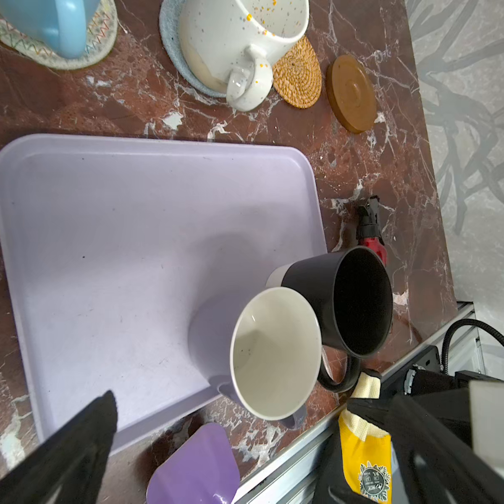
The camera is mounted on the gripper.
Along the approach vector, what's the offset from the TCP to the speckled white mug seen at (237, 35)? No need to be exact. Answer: 21 cm
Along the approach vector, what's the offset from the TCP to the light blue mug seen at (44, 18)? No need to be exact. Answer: 17 cm
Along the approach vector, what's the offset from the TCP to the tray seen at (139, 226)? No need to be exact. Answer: 17 cm
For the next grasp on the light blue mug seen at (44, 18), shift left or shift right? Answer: left
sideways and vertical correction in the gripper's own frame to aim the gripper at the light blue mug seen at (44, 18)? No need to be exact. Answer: left by 13 cm / up by 13 cm
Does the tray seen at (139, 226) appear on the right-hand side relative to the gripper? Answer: no
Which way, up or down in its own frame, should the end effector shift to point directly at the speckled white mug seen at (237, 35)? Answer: up
